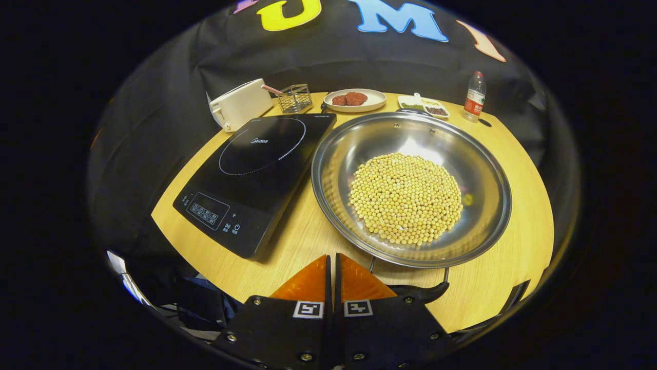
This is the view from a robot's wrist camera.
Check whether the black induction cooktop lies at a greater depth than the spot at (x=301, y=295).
Yep.

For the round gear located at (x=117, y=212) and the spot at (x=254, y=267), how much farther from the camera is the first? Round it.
No round gear in this image.

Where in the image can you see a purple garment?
Not in this picture.

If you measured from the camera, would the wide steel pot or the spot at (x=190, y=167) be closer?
The wide steel pot.

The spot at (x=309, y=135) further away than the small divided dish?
Nope.

